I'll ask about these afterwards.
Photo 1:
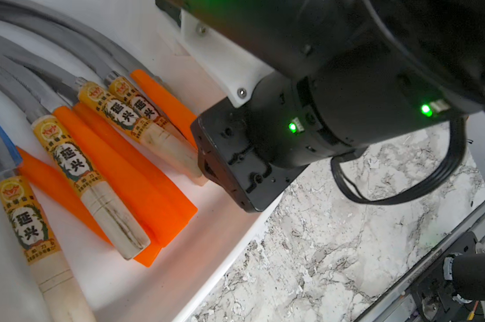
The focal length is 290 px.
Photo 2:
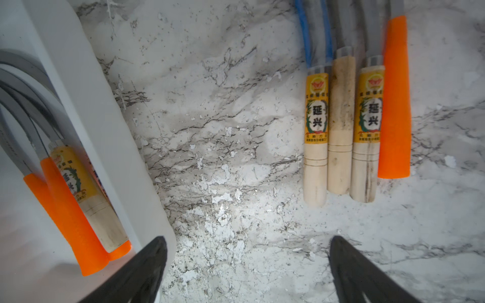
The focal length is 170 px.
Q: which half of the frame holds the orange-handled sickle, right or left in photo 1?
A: Left
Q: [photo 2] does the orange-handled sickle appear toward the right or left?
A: Right
